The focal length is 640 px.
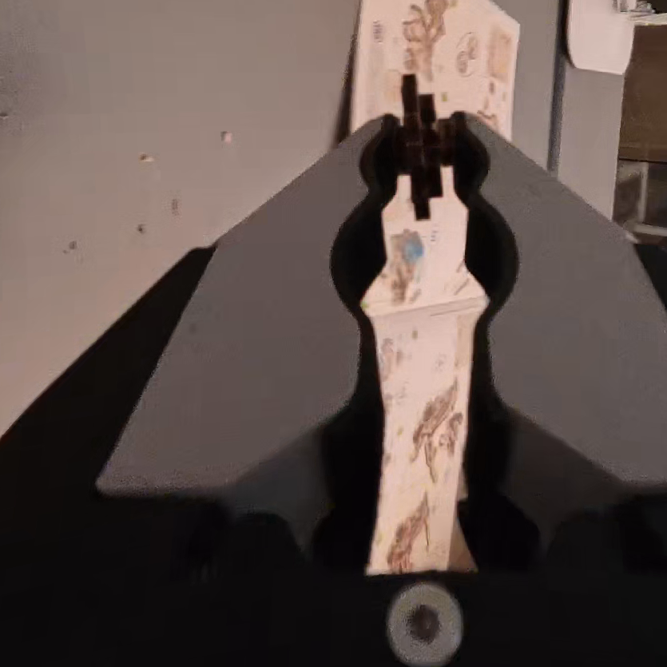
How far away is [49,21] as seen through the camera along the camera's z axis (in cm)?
13.9

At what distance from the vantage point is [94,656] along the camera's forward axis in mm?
59

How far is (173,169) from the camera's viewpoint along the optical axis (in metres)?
0.17

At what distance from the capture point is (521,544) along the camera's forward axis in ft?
1.03

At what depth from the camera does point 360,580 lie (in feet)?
0.20

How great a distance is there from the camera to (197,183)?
18.2 centimetres

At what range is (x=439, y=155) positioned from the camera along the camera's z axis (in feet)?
0.40

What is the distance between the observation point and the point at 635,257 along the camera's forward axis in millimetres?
87

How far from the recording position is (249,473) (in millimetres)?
72
